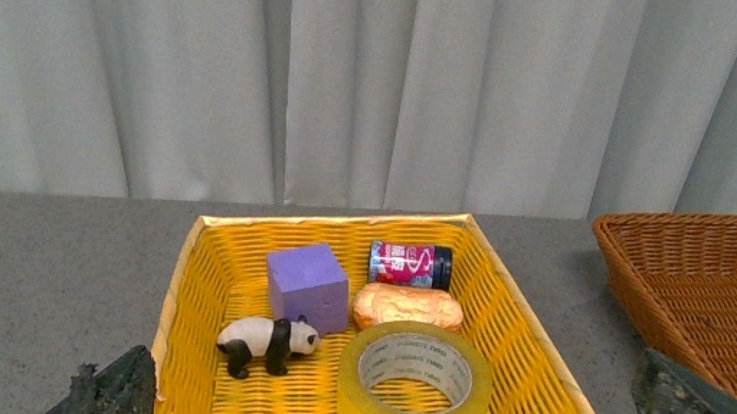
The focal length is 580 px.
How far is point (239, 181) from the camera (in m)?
0.71
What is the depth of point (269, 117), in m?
0.67
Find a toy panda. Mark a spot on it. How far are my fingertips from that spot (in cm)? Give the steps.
Where the fingertips would meet: at (394, 366), depth ≈ 10.2 cm
Toy panda: at (252, 338), depth ≈ 45.2 cm
Forward = object depth - fingertip depth = 45.2 - 10.2 = 35.0 cm
Right of the fingertips ≈ -7.6 cm
Down from the fingertips ≈ 4.2 cm
Total distance = √(forward² + right² + down²) = √(35.0² + (-7.6)² + 4.2²) = 36.1 cm
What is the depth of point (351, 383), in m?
0.40
